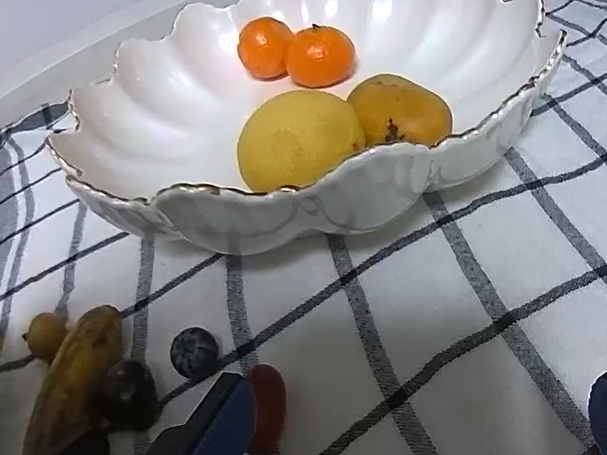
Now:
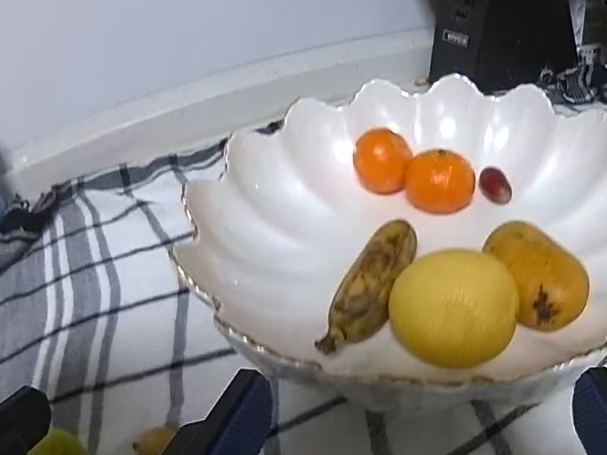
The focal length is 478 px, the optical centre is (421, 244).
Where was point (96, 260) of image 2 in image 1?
[17, 190]
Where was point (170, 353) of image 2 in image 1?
[68, 250]
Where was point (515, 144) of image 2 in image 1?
[398, 14]
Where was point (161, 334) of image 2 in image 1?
[62, 235]
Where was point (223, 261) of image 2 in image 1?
[105, 151]
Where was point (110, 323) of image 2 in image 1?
[23, 237]
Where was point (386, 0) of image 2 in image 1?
out of view
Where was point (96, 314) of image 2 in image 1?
[12, 234]
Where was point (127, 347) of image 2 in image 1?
[35, 253]
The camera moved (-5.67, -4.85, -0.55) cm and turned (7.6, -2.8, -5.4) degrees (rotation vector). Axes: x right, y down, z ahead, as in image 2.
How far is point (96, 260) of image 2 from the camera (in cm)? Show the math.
Same point in image 1: (17, 190)
Lens distortion: too large to triangulate
Estimated depth ≈ 31.0 cm
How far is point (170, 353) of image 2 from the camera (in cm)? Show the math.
Same point in image 1: (68, 250)
Lens distortion: too large to triangulate
Estimated depth ≈ 24.4 cm
